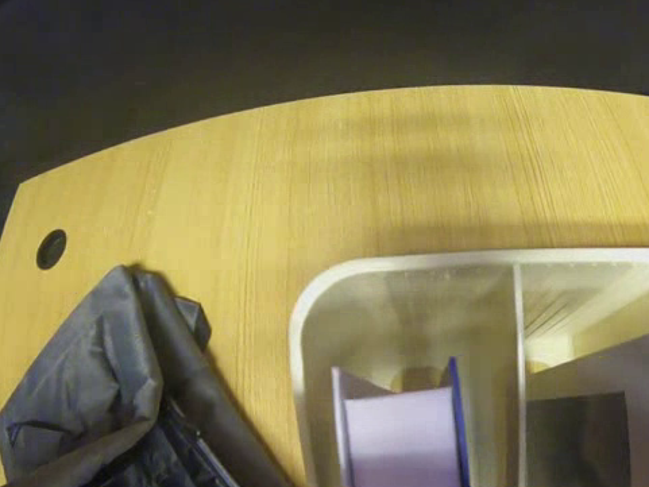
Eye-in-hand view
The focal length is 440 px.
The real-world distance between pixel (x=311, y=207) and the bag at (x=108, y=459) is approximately 290 millimetres.
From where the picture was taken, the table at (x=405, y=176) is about 389 millimetres away.
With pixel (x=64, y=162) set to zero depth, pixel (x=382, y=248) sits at -177 millimetres.
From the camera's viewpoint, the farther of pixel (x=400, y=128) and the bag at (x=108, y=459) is pixel (x=400, y=128).
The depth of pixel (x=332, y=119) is 446 millimetres.
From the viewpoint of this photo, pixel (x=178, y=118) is 478 millimetres away.
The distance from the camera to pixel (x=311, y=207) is 399 millimetres.
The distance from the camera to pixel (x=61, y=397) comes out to 314 millimetres.
